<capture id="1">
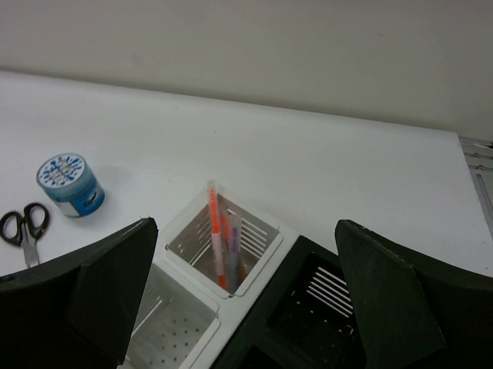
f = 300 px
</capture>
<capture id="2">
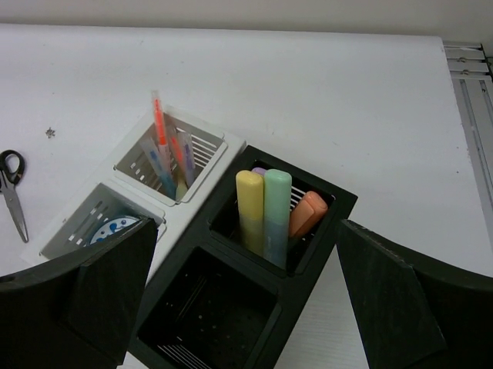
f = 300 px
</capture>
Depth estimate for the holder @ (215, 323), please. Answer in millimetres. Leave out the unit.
306
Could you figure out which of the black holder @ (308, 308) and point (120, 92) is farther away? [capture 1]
point (120, 92)
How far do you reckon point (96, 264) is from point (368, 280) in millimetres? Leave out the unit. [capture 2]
92
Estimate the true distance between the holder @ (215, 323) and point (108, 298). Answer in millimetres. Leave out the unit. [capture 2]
230
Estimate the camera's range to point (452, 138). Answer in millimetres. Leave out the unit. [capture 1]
548
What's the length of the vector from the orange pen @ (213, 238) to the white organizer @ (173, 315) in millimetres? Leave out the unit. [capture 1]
108
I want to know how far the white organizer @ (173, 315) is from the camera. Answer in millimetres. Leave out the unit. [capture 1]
335
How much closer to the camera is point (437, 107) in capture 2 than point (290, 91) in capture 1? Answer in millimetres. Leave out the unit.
130
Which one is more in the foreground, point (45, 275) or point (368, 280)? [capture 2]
point (45, 275)
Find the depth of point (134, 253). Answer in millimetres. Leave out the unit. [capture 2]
124
